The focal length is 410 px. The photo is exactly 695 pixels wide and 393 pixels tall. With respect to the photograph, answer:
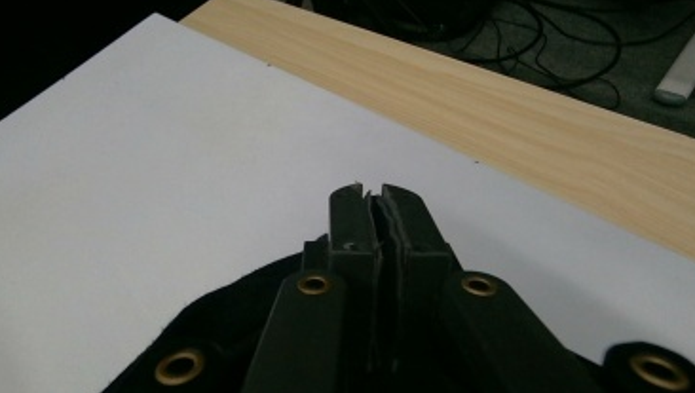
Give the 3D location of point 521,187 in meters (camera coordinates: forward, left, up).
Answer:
(0.240, -0.099, 0.006)

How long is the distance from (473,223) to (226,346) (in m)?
0.191

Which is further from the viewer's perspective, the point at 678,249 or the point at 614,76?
the point at 614,76

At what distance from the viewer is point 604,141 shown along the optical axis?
10.75 inches

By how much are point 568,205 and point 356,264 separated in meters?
0.190

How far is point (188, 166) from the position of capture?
0.995 ft

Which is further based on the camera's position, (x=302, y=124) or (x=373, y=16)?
(x=373, y=16)

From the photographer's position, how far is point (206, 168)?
11.72 inches

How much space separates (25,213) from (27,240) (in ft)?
0.099

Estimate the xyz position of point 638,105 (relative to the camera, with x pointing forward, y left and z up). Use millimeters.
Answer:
(1113, -770, 242)

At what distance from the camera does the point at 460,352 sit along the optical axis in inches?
2.58

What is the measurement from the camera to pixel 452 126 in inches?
12.03

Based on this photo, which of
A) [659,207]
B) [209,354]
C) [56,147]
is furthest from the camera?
[56,147]

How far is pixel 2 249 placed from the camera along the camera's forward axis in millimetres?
291

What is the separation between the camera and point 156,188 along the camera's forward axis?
0.972 feet

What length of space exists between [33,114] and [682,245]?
0.523m

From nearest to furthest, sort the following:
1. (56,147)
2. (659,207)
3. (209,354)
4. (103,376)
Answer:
1. (209,354)
2. (103,376)
3. (659,207)
4. (56,147)

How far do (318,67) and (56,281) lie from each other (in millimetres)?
267

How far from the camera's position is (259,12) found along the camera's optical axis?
453 millimetres

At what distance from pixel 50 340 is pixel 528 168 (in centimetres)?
31.6

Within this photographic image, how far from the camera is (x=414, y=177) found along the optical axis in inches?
10.17

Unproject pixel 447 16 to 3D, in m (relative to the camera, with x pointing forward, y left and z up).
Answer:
(1.351, -0.326, 0.592)
